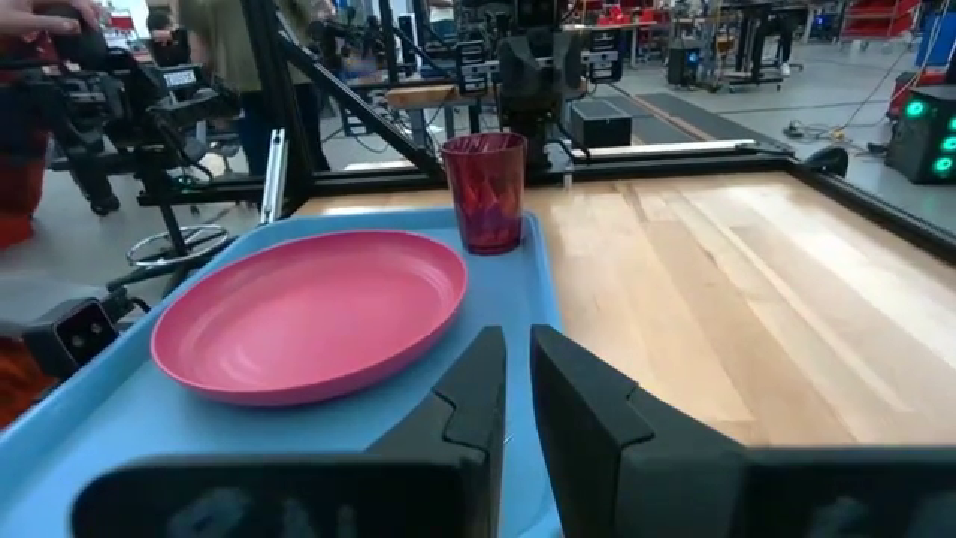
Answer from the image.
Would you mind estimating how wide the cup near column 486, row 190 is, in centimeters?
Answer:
It's about 7.3cm across.
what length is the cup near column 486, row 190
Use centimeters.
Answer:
I'd put the cup near column 486, row 190 at 12.6cm.
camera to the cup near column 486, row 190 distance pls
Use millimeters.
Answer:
That's 478mm.
